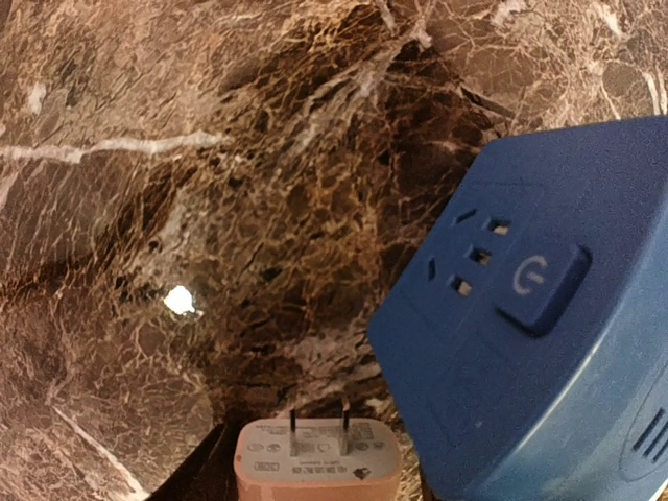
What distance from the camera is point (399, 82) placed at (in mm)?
80

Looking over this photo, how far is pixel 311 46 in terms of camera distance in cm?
7.7

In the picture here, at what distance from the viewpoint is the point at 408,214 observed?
8.6 centimetres

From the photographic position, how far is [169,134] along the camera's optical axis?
0.078 metres

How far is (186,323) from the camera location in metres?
0.088

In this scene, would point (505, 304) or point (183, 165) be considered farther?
point (183, 165)

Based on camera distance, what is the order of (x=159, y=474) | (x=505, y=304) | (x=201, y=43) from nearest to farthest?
(x=505, y=304) < (x=201, y=43) < (x=159, y=474)

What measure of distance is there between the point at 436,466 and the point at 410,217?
0.059 metres

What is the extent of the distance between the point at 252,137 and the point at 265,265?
0.102 ft

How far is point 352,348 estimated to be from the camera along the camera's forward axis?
92 mm

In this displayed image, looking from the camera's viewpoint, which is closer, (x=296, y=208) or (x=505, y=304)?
(x=505, y=304)

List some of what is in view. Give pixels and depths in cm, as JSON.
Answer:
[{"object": "pink plug", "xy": [315, 459], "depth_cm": 7.7}, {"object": "blue cube socket", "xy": [522, 346], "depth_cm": 4.0}]

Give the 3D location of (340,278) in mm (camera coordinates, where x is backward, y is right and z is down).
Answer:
(-88, 4, 7)

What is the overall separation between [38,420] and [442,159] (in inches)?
6.26

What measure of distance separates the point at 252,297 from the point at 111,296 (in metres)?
0.040

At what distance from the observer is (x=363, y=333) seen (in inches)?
3.60

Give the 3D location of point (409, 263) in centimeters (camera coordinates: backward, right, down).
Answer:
(-8.7, 2.1, 0.3)

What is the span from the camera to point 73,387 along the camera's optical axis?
90 mm
